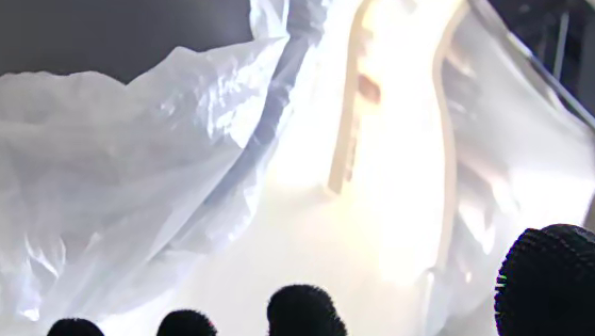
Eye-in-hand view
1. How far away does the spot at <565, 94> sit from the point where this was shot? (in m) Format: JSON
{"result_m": 1.3}
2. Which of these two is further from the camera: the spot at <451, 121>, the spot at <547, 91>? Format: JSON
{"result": "spot at <547, 91>"}
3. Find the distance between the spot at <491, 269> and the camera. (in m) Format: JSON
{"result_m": 0.9}
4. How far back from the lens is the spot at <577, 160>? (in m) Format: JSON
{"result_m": 1.2}
